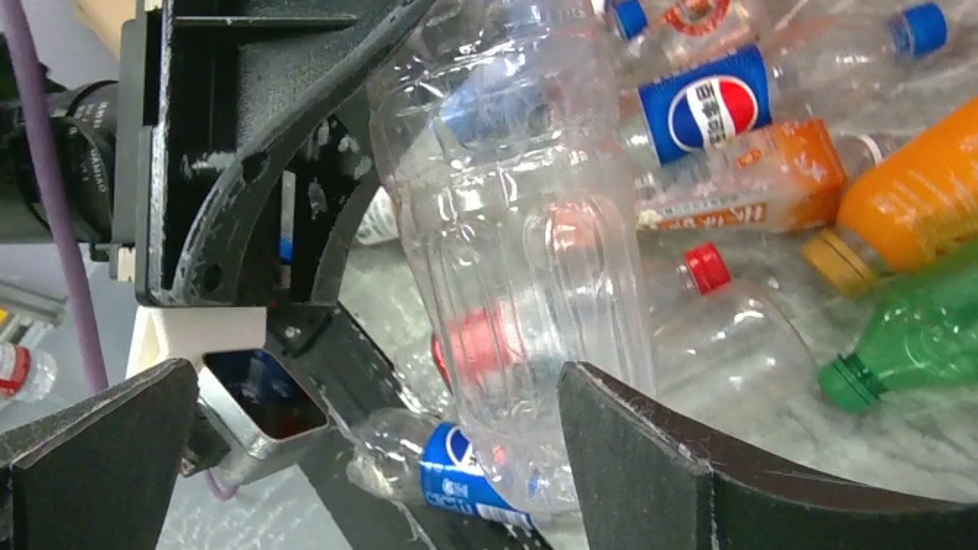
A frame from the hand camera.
To blur out the green bottle at (934,343) for privacy, which half of the image should I blur, left or right? right
The Pepsi bottle at (835,60) sits toward which compass direction, west or east, if this photo was taken with the camera level and looking south? west
